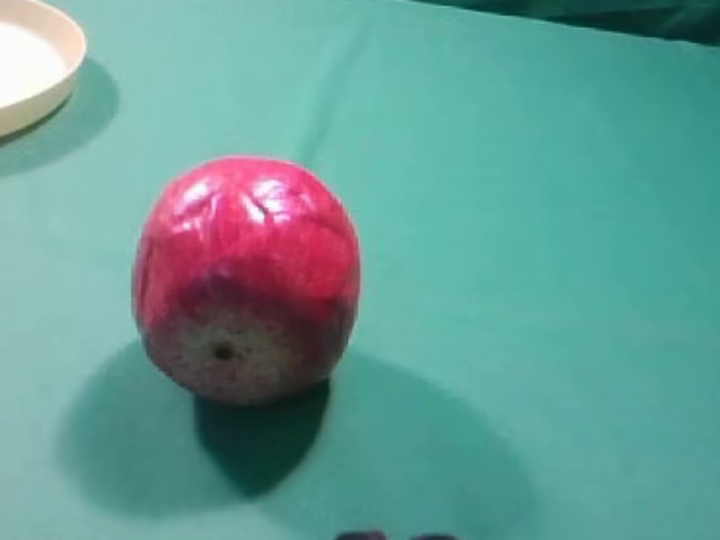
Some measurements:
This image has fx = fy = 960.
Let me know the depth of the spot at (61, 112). roughly 510 mm
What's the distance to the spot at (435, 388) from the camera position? roughly 355 mm
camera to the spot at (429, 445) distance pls roughly 331 mm
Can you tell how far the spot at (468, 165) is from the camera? roughly 500 mm
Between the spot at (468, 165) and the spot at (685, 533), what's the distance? roughly 244 mm
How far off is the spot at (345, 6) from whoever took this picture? roughly 672 mm
